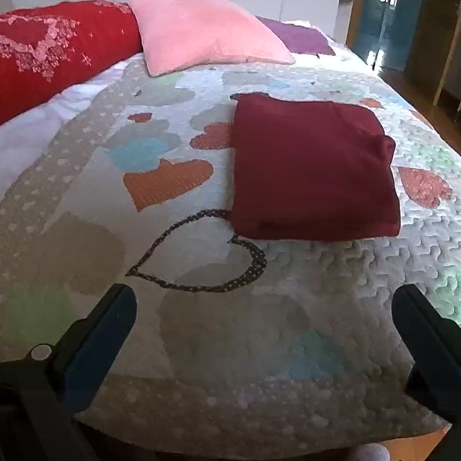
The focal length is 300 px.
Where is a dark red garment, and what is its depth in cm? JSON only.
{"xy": [310, 164], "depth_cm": 30.8}
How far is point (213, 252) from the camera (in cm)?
28.8
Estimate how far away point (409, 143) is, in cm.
50.4
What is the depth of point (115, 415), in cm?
16.5
